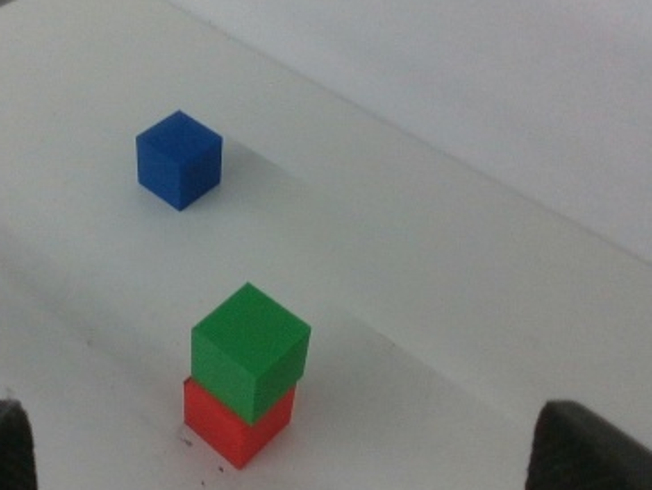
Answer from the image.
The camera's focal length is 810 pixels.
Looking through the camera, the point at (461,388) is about 58.6cm away.
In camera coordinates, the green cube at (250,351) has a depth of 45.4cm.
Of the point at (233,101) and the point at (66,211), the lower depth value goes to the point at (66,211).
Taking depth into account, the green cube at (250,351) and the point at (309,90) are 38.9cm apart.
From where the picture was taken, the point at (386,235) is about 67.1cm away.
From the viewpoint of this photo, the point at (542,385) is 60.0cm away.
